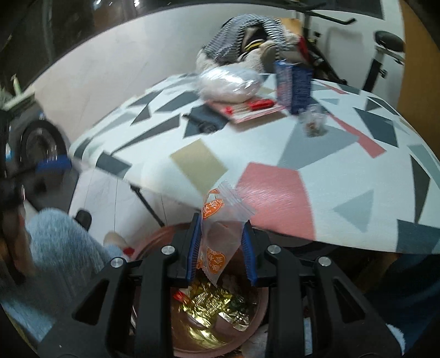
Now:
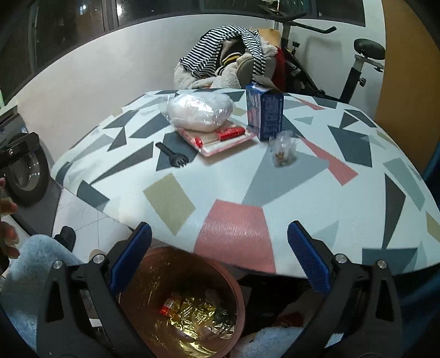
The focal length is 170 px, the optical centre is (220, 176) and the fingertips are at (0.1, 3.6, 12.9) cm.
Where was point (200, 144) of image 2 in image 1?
[231, 112]
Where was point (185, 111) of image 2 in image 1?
[214, 83]
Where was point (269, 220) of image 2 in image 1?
[306, 182]
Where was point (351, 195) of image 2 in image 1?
[382, 168]
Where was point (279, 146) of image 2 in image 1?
[310, 117]
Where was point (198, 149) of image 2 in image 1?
[229, 116]
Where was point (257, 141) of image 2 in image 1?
[286, 114]
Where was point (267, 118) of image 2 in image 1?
[297, 91]
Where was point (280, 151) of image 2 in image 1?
[311, 121]
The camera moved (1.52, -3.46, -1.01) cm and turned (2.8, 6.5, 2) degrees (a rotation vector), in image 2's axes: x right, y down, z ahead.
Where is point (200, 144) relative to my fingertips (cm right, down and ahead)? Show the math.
In image 1: (231, 112)
Lens distortion: too large to triangulate
Depth ≈ 25.8 cm
Right of the camera = (x − centre x) × depth ÷ focal length = (200 − 220) × 25.8 ÷ 170 = -3.0 cm
Down from the camera = (y − centre y) × depth ÷ focal length = (144 − 176) × 25.8 ÷ 170 = -4.9 cm
Offset = (right, down, depth) − fingertips = (-3.0, -4.9, 25.8) − (0.1, 3.6, 12.9) = (-3.1, -8.5, 12.9) cm
Is that point where the fingertips would close? no
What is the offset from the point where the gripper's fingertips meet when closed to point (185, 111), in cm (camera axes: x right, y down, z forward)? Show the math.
In image 1: (214, 83)
Lens distortion: too large to triangulate
Depth ≈ 26.2 cm
Right of the camera ≈ -5.7 cm
Down from the camera ≈ -10.7 cm
Offset = (right, down, depth) − fingertips = (-5.7, -10.7, 26.2) − (0.1, 3.6, 12.9) = (-5.8, -14.3, 13.3) cm
Is that point where the fingertips would close? no
